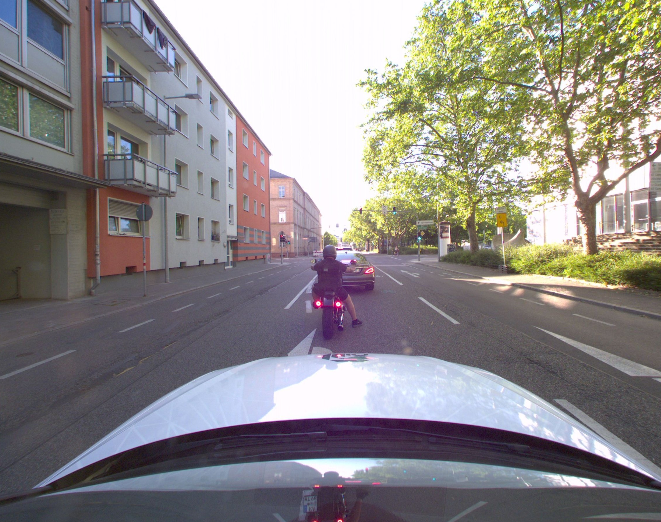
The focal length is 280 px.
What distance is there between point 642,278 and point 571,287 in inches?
67.9

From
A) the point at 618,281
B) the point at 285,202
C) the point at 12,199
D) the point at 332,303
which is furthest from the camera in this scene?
the point at 285,202

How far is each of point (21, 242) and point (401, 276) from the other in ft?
47.6

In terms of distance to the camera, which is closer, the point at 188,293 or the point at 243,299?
the point at 243,299

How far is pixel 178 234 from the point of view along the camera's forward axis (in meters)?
15.6

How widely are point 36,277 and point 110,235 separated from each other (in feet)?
7.55

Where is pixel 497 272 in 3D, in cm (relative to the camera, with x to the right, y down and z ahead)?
(920, 58, 1522)

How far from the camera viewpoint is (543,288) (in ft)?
31.5

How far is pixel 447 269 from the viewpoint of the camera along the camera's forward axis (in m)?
18.8

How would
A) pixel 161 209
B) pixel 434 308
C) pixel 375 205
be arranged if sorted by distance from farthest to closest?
pixel 375 205 → pixel 161 209 → pixel 434 308

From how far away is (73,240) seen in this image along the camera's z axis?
932 centimetres

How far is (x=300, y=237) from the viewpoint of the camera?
5562 centimetres

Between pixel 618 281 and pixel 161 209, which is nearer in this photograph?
pixel 618 281

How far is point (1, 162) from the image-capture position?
21.8 ft

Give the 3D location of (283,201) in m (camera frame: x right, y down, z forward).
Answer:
(-8.06, -10.14, 48.60)

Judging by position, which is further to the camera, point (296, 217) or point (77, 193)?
point (296, 217)

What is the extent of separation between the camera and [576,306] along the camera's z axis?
23.2 feet

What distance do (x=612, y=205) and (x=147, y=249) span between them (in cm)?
3660

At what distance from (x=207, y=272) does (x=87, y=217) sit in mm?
8607

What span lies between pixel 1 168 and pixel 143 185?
3753 millimetres

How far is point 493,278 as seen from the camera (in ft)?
42.1

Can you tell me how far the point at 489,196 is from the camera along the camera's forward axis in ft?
66.0

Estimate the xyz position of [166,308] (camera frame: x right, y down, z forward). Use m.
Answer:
(-4.60, 1.30, 8.21)
